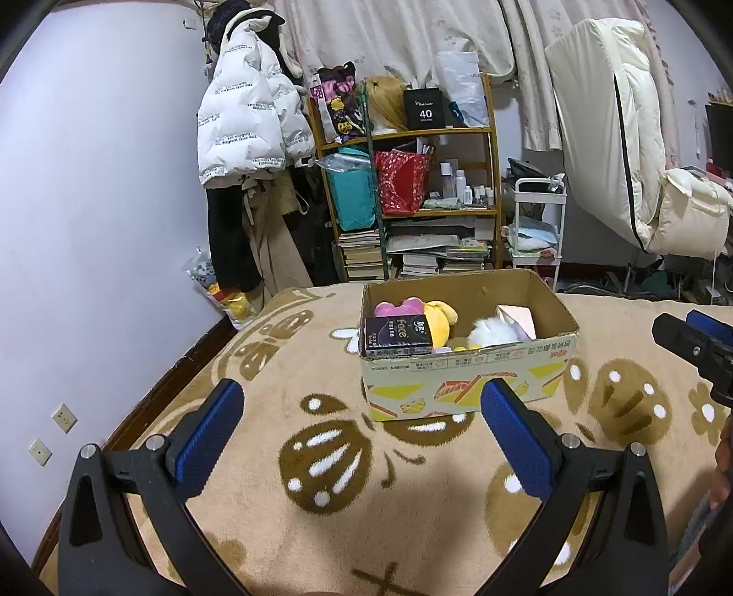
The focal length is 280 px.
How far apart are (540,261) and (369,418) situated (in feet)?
2.83

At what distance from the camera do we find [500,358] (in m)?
0.25

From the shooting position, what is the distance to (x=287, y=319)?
0.57m

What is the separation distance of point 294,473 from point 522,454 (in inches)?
10.99

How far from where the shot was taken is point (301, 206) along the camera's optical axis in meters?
1.19

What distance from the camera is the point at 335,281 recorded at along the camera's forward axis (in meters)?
1.33

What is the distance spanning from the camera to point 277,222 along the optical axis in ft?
3.62

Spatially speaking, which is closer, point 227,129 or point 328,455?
point 328,455

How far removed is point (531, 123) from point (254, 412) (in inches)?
51.01

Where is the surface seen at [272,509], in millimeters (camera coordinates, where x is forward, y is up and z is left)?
(230, -225, 97)

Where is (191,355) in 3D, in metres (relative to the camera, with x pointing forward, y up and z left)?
(1.108, -0.255, 0.785)

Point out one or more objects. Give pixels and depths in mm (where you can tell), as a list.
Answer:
- white fluffy toy (493,333): 268 mm
- wall (92,206)
- black tissue pack (397,337): 264 mm
- pink plush (413,307): 326 mm
- beige patterned blanket (339,514): 225 mm
- cream chair (642,161)

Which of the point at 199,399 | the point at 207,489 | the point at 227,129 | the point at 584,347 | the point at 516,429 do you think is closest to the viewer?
the point at 516,429

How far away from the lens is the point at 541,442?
0.06 meters

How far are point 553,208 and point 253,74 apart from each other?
1.39m

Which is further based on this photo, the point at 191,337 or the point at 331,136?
the point at 191,337

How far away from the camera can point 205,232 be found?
3.745 ft

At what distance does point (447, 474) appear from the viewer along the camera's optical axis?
0.24m
